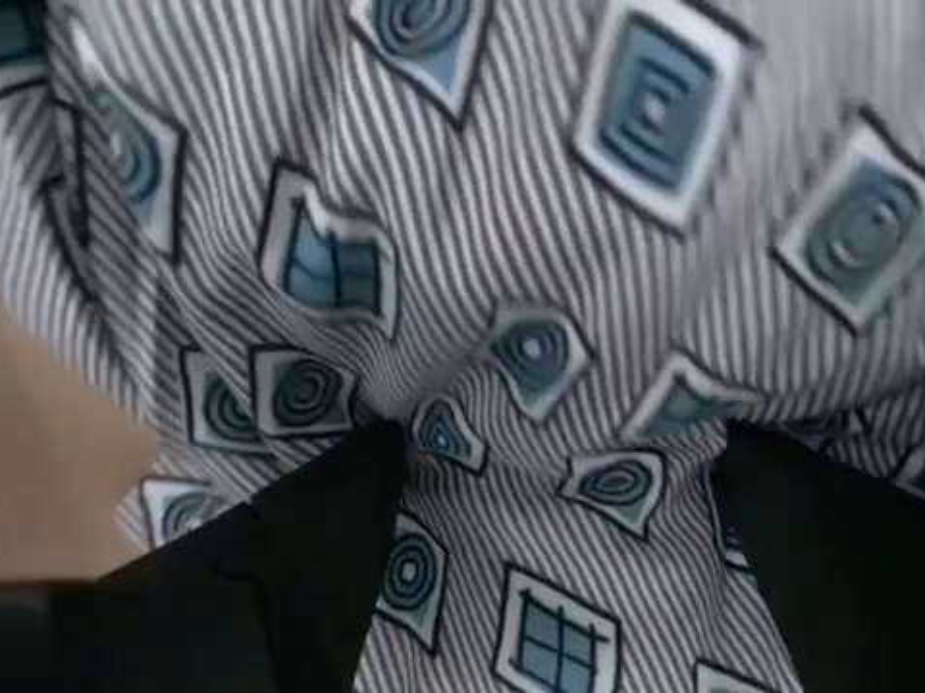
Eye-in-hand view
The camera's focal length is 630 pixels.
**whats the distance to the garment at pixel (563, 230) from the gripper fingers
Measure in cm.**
I'd put it at 4.6cm.

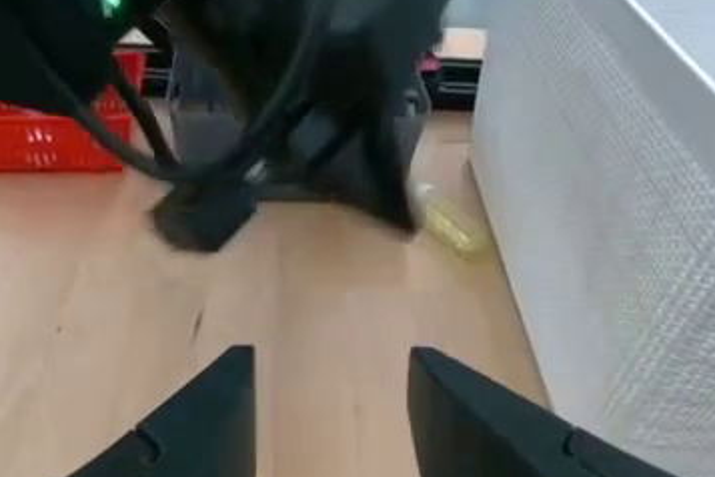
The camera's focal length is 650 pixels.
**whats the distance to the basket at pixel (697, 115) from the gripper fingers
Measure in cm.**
I'd put it at 19.7cm.

